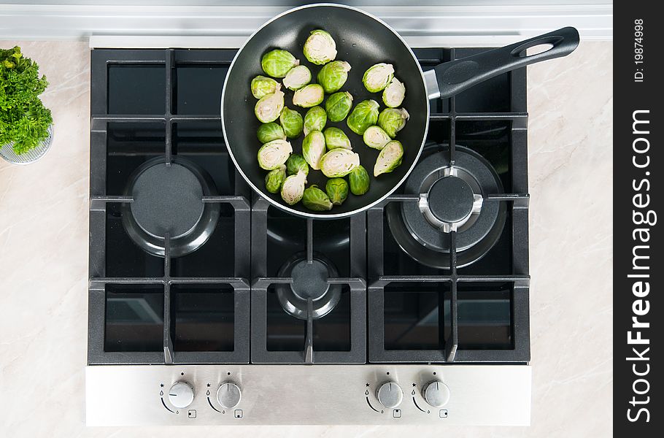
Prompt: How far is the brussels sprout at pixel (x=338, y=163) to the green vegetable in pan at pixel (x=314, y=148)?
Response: Straight line: 0.037 m.

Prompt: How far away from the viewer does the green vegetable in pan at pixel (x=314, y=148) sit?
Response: Roughly 1.076 m.

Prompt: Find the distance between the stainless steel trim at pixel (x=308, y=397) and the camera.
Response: Roughly 1.105 m from the viewpoint.

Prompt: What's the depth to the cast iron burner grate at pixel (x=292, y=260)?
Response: Its depth is about 1.113 m.

